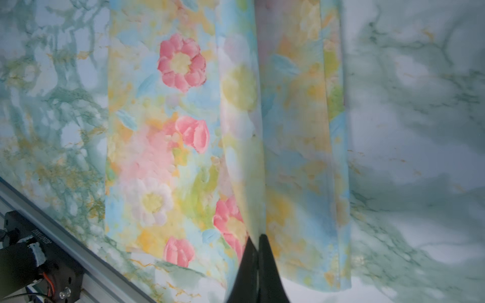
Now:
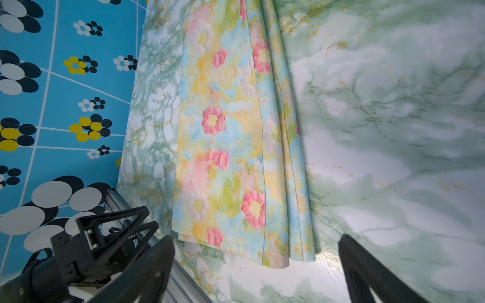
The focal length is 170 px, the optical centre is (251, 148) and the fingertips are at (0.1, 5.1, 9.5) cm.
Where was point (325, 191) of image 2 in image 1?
[375, 192]
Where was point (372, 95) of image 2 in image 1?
[473, 61]
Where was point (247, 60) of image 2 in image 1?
out of view
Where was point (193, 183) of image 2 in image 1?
[143, 167]
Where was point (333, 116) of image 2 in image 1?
[404, 84]
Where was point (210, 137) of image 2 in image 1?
[176, 93]
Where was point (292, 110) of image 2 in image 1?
[340, 66]
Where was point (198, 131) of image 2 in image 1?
[151, 79]
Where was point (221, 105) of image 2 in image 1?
[198, 38]
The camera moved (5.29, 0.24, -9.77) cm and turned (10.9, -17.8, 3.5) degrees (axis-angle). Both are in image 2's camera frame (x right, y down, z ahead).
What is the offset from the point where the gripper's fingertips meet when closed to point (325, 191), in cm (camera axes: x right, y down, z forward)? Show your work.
Match in image 1: (375, 192)
Lens distortion: small
Corrected for the turn = (375, 192) rotated by (-10.9, 17.8, -3.5) degrees = (509, 241)
Shift in x = 509 - 325 = 184 px
Pixels from centre = 509 - 251 = 258 px
Depth = (focal length * move right - pixels from centre * move ahead) / shift = (170 * 5.29 - 258 * (-9.77)) / 184 = (899.3 - (-2520.66)) / 184 = 3419.96 / 184 = 18.6 cm
Right of the camera ~ 8.1 cm
Down from the camera ~ 4.5 cm
From the fingertips = (right, down, depth) - fingertips = (8.1, 4.5, 18.6) - (0.1, 5.1, 9.5) = (8.0, -0.6, 9.1) cm
Between the fingers? no
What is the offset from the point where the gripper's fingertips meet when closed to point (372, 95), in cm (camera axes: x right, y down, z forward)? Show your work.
Match in image 1: (473, 61)
Lens distortion: small
Corrected for the turn = (473, 61) rotated by (-10.9, 17.8, -3.5) degrees = (655, 32)
Shift in x = 655 - 372 = 283 px
Pixels from centre = 655 - 251 = 404 px
Depth = (focal length * move right - pixels from centre * move ahead) / shift = (170 * 5.29 - 404 * (-9.77)) / 283 = (899.3 - (-3947.08)) / 283 = 4846.38 / 283 = 17.1 cm
Right of the camera ~ 12.2 cm
Down from the camera ~ -5.0 cm
From the fingertips = (right, down, depth) - fingertips = (12.2, -5.0, 17.1) - (0.1, 5.1, 9.5) = (12.1, -10.1, 7.6) cm
Between the fingers? no
